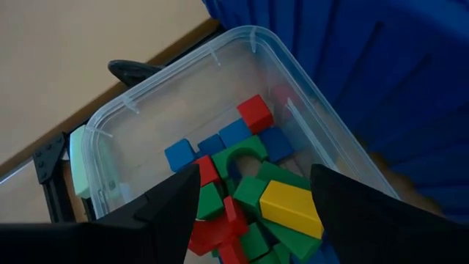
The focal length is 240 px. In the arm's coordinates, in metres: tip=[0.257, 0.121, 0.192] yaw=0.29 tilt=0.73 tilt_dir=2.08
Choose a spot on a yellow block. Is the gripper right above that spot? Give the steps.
Yellow block: at (289, 205)
Where the gripper would land: (272, 200)
Offset right in the image ≈ 0.015 m
Offset up in the image ≈ -0.005 m
Image right, in the arm's axes = (cos(yaw), sin(yaw)) = (cos(0.29), sin(0.29)) = (0.958, 0.286)
Image up, in the arm's axes = (-sin(yaw), cos(yaw)) = (-0.286, 0.958)
Move = offset right × image right + offset up × image up = 0.015 × (0.958, 0.286) + (-0.005) × (-0.286, 0.958) = (0.016, -0.001) m
Goal = tip + move = (0.257, 0.121) + (0.016, -0.001) = (0.273, 0.120) m
Distance to move = √(0.016² + (-0.001)²) = 0.016 m
Lined up (within 0.02 m)? 0.016 < 0.02, so yes
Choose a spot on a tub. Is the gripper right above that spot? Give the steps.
Tub: at (117, 117)
Where the gripper would land: (272, 200)
Offset right in the image ≈ -0.129 m
Offset up in the image ≈ 0.067 m
Image right, in the arm's axes = (cos(yaw), sin(yaw)) = (cos(0.29), sin(0.29)) = (0.958, 0.286)
Image up, in the arm's axes = (-sin(yaw), cos(yaw)) = (-0.286, 0.958)
Move = offset right × image right + offset up × image up = -0.129 × (0.958, 0.286) + 0.067 × (-0.286, 0.958) = (-0.143, 0.027) m
Goal = tip + move = (0.257, 0.121) + (-0.143, 0.027) = (0.114, 0.148) m
Distance to move = √((-0.143)² + 0.027²) = 0.146 m
Lined up (within 0.02 m)? 0.146 ≥ 0.02, so no
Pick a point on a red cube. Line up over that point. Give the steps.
Red cube: at (255, 113)
Where the gripper would land: (272, 200)
Offset right in the image ≈ -0.015 m
Offset up in the image ≈ 0.097 m
Image right, in the arm's axes = (cos(yaw), sin(yaw)) = (cos(0.29), sin(0.29)) = (0.958, 0.286)
Image up, in the arm's axes = (-sin(yaw), cos(yaw)) = (-0.286, 0.958)
Move = offset right × image right + offset up × image up = -0.015 × (0.958, 0.286) + 0.097 × (-0.286, 0.958) = (-0.042, 0.089) m
Goal = tip + move = (0.257, 0.121) + (-0.042, 0.089) = (0.215, 0.210) m
Distance to move = √((-0.042)² + 0.089²) = 0.098 m
Already lined up (within 0.02 m)? 0.098 ≥ 0.02, so no
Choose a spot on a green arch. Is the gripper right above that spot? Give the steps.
Green arch: at (245, 150)
Where the gripper would land: (272, 200)
Offset right in the image ≈ -0.031 m
Offset up in the image ≈ 0.061 m
Image right, in the arm's axes = (cos(yaw), sin(yaw)) = (cos(0.29), sin(0.29)) = (0.958, 0.286)
Image up, in the arm's axes = (-sin(yaw), cos(yaw)) = (-0.286, 0.958)
Move = offset right × image right + offset up × image up = -0.031 × (0.958, 0.286) + 0.061 × (-0.286, 0.958) = (-0.047, 0.050) m
Goal = tip + move = (0.257, 0.121) + (-0.047, 0.050) = (0.210, 0.171) m
Distance to move = √((-0.047)² + 0.050²) = 0.069 m
Lined up (within 0.02 m)? 0.069 ≥ 0.02, so no
